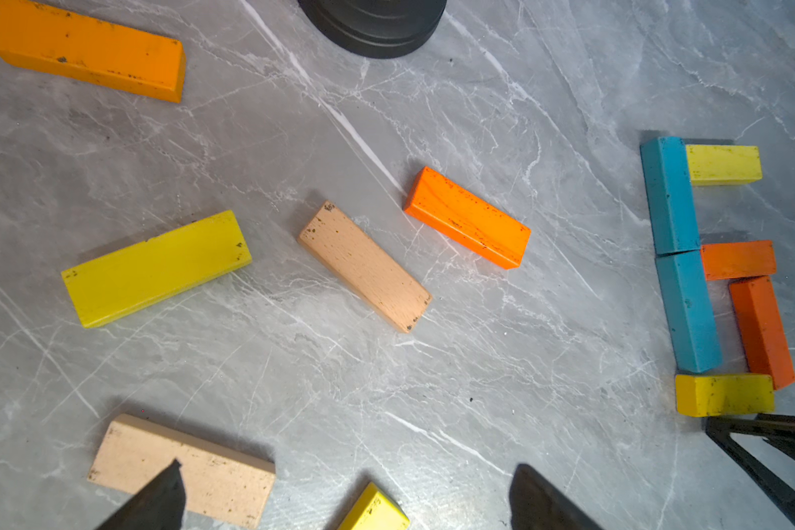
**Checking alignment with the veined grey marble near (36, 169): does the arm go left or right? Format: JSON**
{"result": "left"}

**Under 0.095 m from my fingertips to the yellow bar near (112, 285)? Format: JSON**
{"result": false}

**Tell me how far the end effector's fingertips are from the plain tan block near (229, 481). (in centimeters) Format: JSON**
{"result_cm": 11.5}

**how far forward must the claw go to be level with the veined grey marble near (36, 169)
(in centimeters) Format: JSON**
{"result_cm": 12.8}

